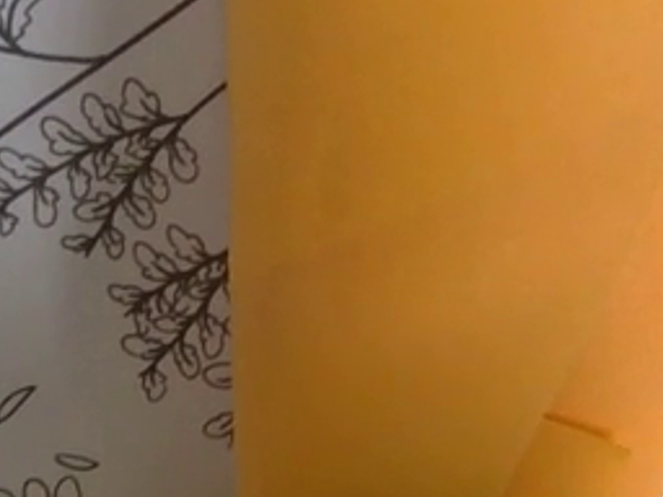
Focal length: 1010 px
How much distance separates the camera from the orange layers at pixel (519, 138)? Reply in plain English.
Answer: About 8.2 cm.
Depth reading at the spot at pixel (299, 493)? Reply in plain English.
Answer: Maybe 8.7 cm.
Let me know the depth of the spot at pixel (138, 185). Reply in plain English.
Answer: Depth: 9.0 cm.
What's the distance from my viewpoint to the spot at pixel (348, 97)? Reply in plain English.
Answer: About 8.0 cm.
What's the distance to the spot at pixel (231, 166) from the camera position? Reply in plain English.
Answer: 9.0 cm or so.
What's the z-distance of the spot at pixel (314, 78) from the camera? Reply in plain English.
Answer: Its depth is about 8.1 cm.
